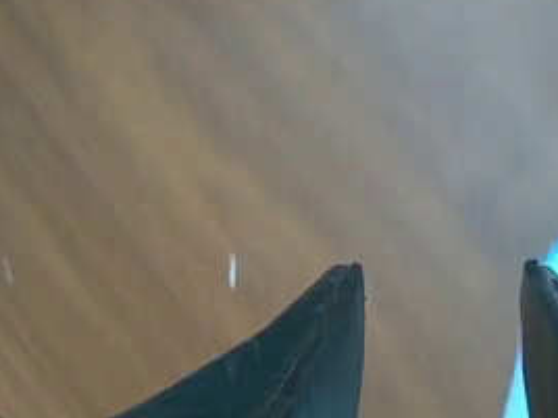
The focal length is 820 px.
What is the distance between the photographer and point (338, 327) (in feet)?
0.378

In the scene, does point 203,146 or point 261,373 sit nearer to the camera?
point 261,373

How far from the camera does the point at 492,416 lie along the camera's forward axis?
0.247 m

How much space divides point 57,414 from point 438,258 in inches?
7.52

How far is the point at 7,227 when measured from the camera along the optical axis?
0.348 metres

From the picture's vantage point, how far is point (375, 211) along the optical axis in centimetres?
25.3

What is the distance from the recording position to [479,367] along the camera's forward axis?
24.5 centimetres

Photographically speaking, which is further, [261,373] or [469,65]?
[469,65]

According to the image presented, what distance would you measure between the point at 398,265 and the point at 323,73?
0.063 metres

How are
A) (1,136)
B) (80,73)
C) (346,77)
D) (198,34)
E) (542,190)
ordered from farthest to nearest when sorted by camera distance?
(1,136)
(80,73)
(198,34)
(346,77)
(542,190)

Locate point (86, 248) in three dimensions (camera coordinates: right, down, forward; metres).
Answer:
(-0.070, 0.015, 0.327)

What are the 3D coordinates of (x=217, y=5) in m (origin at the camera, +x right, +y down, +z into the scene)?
(-0.019, -0.065, 0.267)

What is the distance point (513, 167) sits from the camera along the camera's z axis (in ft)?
0.735

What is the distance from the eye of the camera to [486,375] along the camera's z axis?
0.803 ft

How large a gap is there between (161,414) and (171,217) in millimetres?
216

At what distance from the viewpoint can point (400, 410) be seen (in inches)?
10.46

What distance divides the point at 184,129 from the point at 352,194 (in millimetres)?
66

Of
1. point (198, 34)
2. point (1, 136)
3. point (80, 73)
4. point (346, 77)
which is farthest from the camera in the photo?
point (1, 136)

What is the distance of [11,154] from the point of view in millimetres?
336

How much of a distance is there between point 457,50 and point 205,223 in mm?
111

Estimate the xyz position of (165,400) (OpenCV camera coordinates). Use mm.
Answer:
(-11, 20, 91)

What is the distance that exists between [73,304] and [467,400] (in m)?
0.162

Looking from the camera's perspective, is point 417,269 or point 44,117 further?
point 44,117
